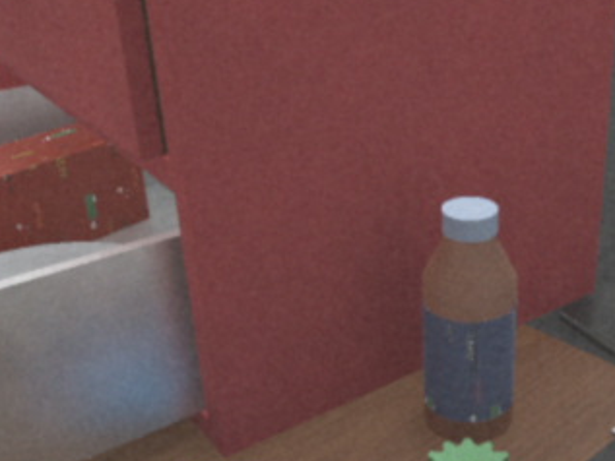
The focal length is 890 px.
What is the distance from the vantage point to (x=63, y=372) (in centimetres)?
47.7

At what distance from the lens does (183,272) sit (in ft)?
1.619

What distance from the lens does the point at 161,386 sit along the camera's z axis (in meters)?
0.512

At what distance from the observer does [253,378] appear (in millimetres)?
509

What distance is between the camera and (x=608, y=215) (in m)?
0.769

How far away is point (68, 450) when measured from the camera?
1.622 ft

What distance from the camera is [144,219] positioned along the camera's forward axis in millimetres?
778

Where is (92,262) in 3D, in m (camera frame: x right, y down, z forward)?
(-0.107, 0.016, 0.464)

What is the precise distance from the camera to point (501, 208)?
22.38 inches

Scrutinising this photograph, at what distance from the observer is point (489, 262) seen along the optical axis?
1.542 ft
